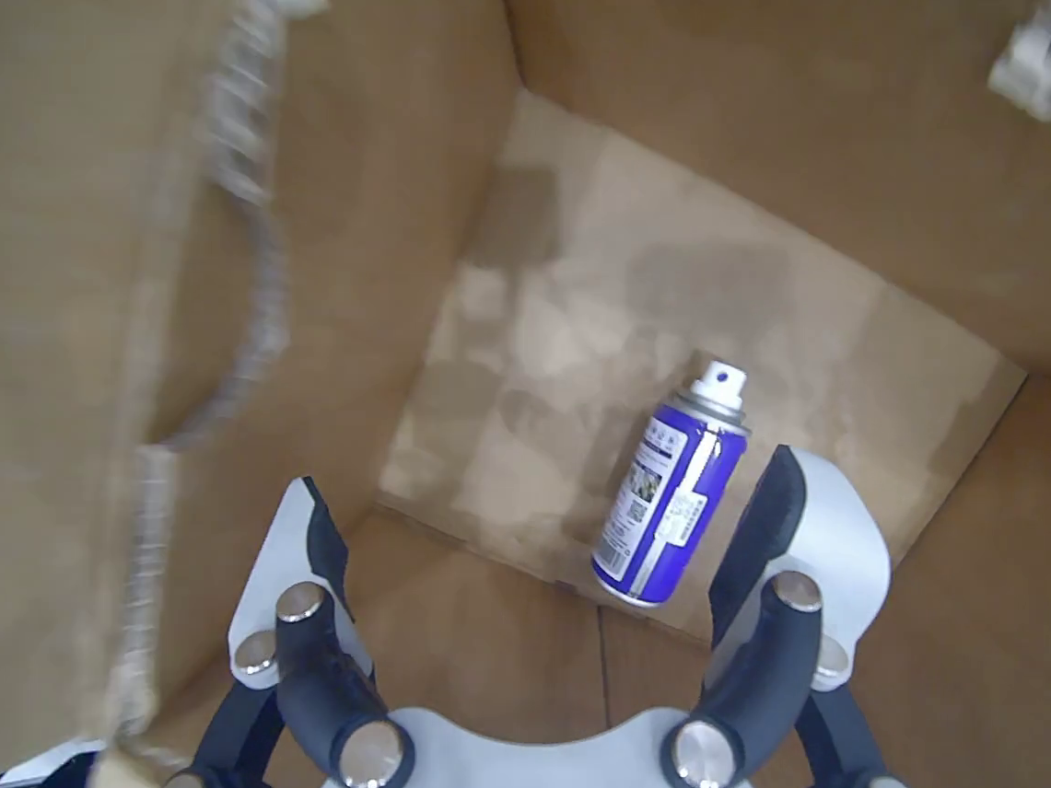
> Check the length of the blue spray can. Use millimetres.
The real-world length of the blue spray can comes to approximately 117 millimeters.
> Hey, how wide's the blue spray can? Use millimetres.
For the blue spray can, the width is 42 millimeters.
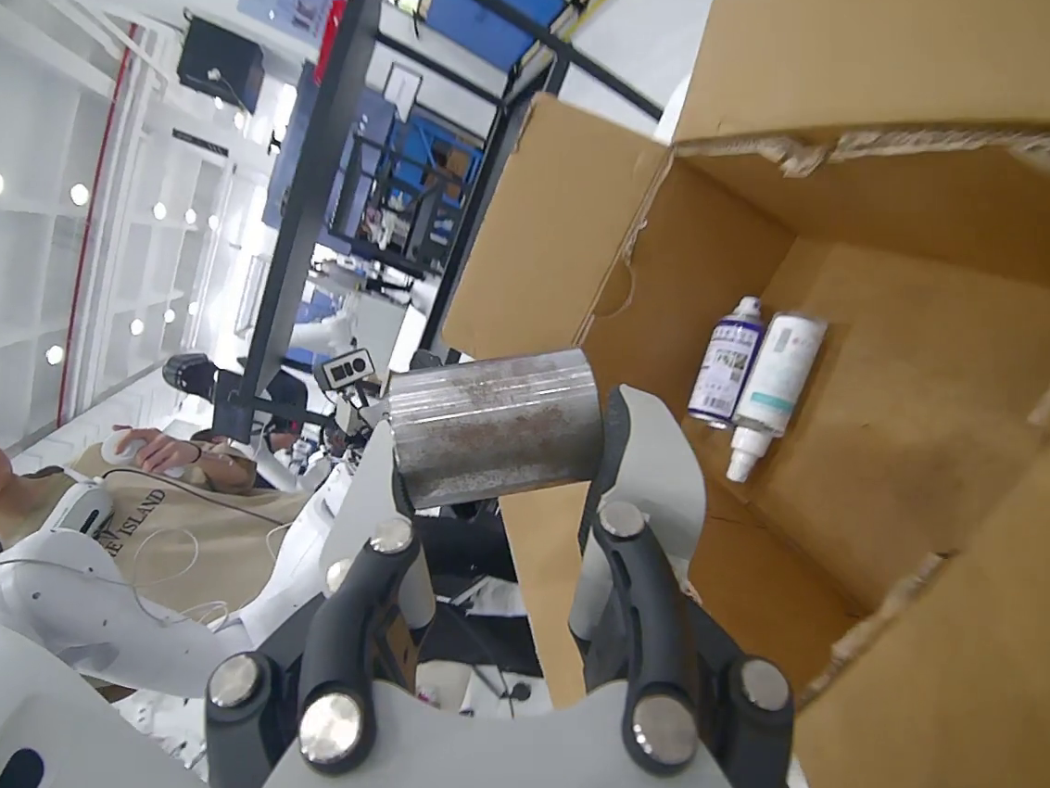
> Hey, how wide's the rusty metal cylinder? Use millimetres.
For the rusty metal cylinder, the width is 35 millimeters.
